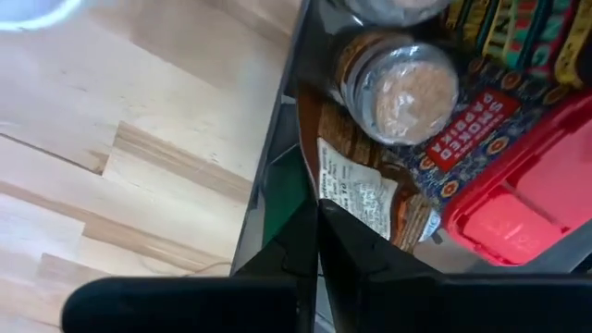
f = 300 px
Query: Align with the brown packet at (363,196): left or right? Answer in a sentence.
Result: To reach the brown packet at (363,196), the hand has to go right.
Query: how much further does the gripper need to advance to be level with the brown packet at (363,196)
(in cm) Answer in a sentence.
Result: Projected onto the approach axis, the distance from the fingertips to the brown packet at (363,196) comes to 1.5 cm.
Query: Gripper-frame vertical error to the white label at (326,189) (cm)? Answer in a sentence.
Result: In the tool frame, the white label at (326,189)'s up/down displacement from the approach line is 0.6 cm up.
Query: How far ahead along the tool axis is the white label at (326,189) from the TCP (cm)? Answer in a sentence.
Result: The forward distance from the fingertips along the gripper's pointing direction to the white label at (326,189) is 1.0 cm.
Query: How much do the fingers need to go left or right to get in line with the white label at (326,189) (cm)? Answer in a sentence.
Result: The left/right displacement of the white label at (326,189) relative to the tool tip is 0.2 cm right.
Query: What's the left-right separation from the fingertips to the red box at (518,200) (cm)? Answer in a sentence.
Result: Laterally, the red box at (518,200) lies away from the gripper tips by 6.1 cm right.
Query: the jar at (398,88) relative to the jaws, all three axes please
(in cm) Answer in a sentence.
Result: My fingers reach the jar at (398,88) once I move 2.4 cm right, 4.4 cm up and 0.7 cm forward.
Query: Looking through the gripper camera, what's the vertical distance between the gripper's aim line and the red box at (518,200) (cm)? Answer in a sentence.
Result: In the gripper's frame, the red box at (518,200) sits relative to its pointing line, up or down, at 1.2 cm up.
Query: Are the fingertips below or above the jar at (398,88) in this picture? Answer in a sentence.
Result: In the picture, the fingertips are below the jar at (398,88).
